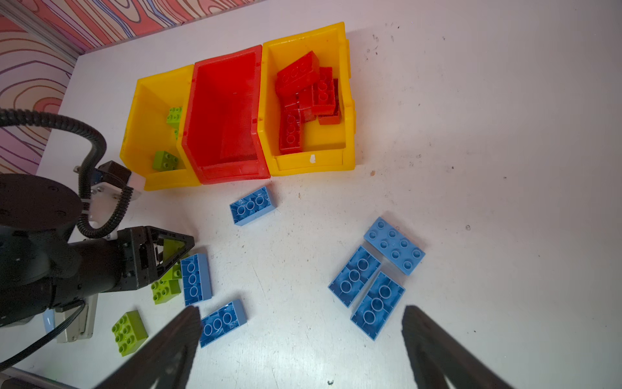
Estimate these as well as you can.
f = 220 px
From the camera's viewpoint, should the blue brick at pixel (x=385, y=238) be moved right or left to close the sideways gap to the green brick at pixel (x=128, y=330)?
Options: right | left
left
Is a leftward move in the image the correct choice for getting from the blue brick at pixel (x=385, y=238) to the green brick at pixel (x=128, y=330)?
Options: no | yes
yes
